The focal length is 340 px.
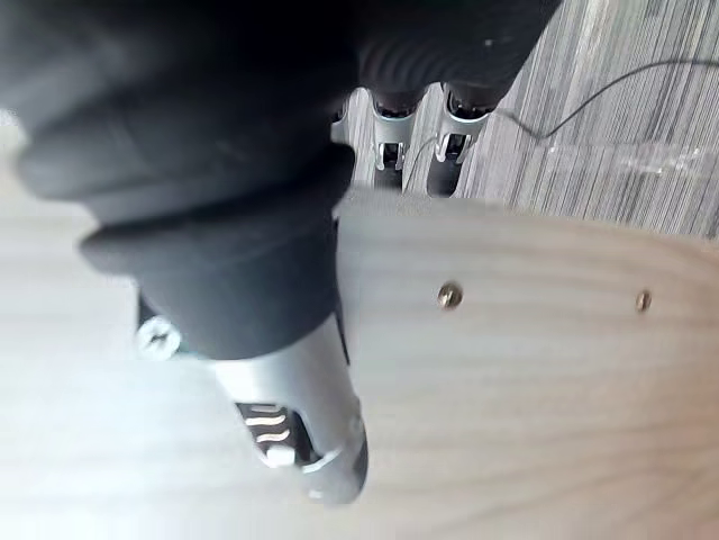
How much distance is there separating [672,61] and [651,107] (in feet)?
0.27

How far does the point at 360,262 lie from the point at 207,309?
0.05 metres

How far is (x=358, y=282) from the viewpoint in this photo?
0.10 m

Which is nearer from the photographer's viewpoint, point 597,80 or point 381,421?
point 381,421

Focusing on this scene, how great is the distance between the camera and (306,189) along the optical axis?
0.05 m

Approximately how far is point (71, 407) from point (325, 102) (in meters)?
0.10

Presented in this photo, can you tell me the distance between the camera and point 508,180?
0.94 meters

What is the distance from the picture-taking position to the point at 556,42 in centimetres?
81.1

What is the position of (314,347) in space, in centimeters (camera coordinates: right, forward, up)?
(-0.7, 6.7, -1.3)

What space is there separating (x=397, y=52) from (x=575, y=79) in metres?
0.97

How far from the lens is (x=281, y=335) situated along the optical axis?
2.81 inches

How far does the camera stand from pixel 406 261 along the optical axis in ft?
0.34

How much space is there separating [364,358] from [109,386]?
0.07m

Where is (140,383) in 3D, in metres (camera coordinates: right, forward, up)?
(-0.066, 0.108, -0.032)

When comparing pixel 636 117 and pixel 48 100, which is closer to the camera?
pixel 48 100

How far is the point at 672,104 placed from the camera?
61.2cm

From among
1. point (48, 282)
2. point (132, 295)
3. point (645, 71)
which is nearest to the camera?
point (48, 282)

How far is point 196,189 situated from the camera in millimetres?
55

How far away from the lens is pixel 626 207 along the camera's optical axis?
685 mm

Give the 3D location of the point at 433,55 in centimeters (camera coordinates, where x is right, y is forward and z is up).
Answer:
(1.7, 6.9, 4.6)

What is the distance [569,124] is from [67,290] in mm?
986

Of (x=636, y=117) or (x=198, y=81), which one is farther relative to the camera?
(x=636, y=117)

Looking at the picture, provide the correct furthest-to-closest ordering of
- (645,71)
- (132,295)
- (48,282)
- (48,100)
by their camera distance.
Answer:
(645,71)
(132,295)
(48,282)
(48,100)
